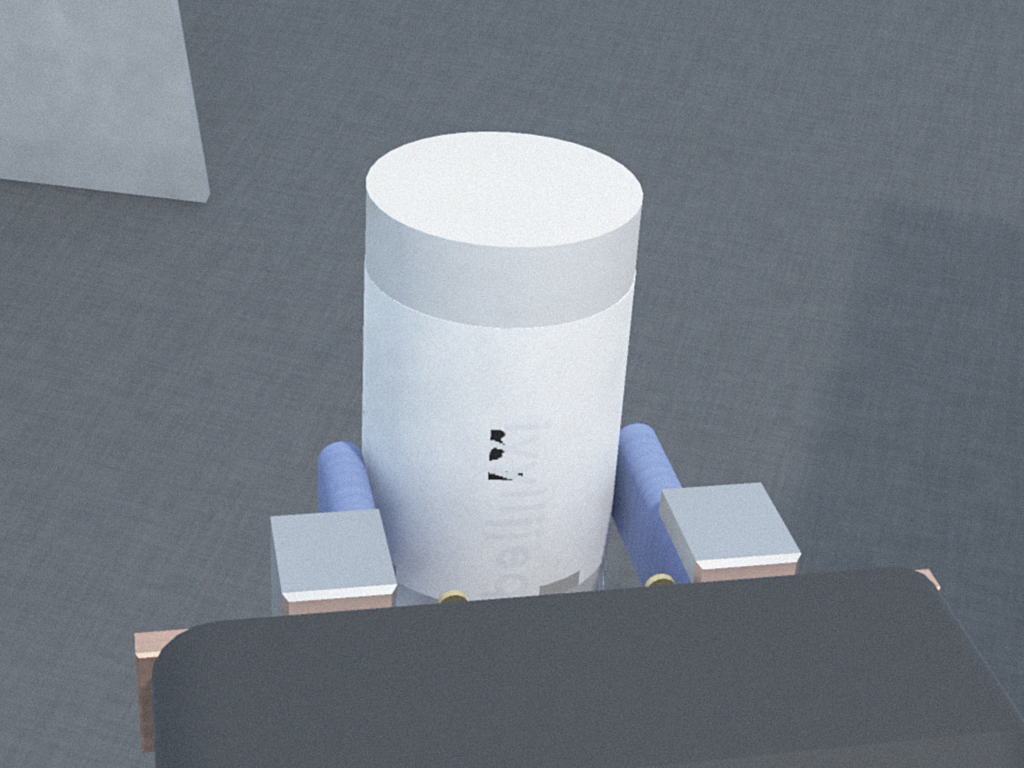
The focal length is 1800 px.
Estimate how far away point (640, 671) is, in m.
0.266
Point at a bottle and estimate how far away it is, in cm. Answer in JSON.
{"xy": [496, 360], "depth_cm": 30.1}
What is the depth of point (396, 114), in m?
1.803
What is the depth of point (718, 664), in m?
0.268
